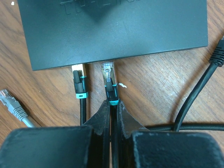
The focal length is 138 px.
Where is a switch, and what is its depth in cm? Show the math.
Location: (112, 31)
Opposite edges: (24, 35), (207, 35)
Apparent span = 207 - 24 = 183 px
Physical span ≈ 15.3 cm
Distance from the camera = focal length × physical span / apparent span = 138 × 15.3 / 183 = 11.5 cm
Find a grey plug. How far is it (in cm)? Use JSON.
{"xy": [10, 100], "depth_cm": 15.8}
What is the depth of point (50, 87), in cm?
16.0
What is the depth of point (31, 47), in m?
0.12
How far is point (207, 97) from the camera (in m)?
0.14
